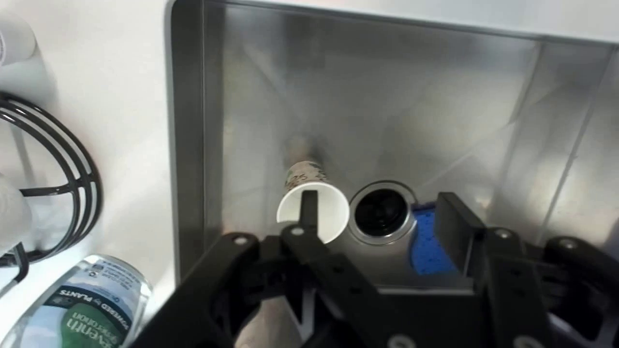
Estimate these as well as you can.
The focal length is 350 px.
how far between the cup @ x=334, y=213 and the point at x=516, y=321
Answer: roughly 35.8 cm
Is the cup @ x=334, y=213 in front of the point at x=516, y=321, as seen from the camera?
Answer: no
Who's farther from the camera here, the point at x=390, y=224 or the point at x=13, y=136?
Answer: the point at x=390, y=224
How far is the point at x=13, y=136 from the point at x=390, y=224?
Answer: roughly 49.6 cm
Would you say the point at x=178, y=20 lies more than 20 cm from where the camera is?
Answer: yes
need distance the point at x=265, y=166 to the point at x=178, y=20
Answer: roughly 24.6 cm
